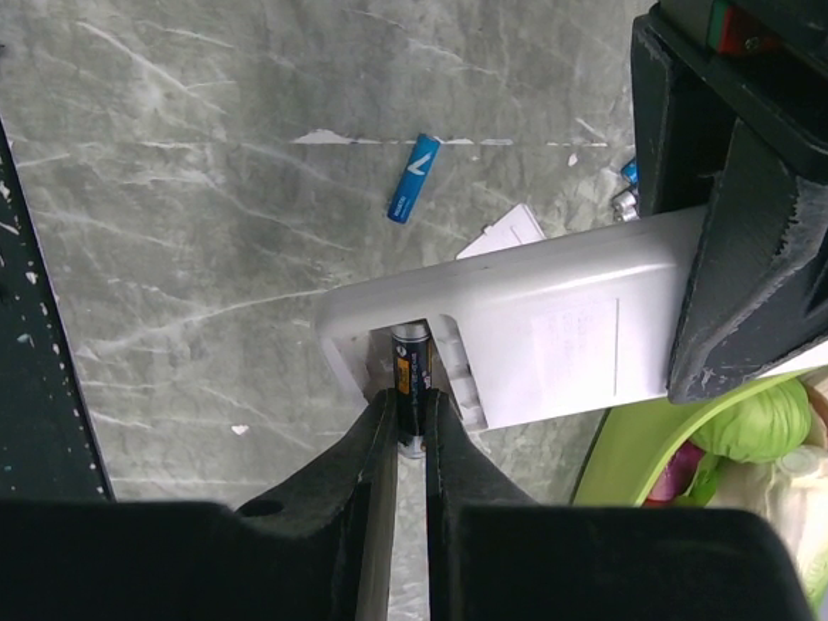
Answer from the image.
**Suppose the dark battery at 412,343 and the blue battery at 422,158 traded spots. Would the dark battery at 412,343 then be farther from the camera than the blue battery at 422,158?
Options: yes | no**
yes

**Assuming the dark battery at 412,343 and the blue battery at 422,158 were identical in real size, which would cover fewer pixels, the dark battery at 412,343 or the blue battery at 422,158?
Options: the dark battery | the blue battery**
the blue battery

**After a quarter turn clockwise of the image, which of the dark battery at 412,343 or the blue battery at 422,158 lies closer to the left edge?
Options: the dark battery | the blue battery**
the dark battery

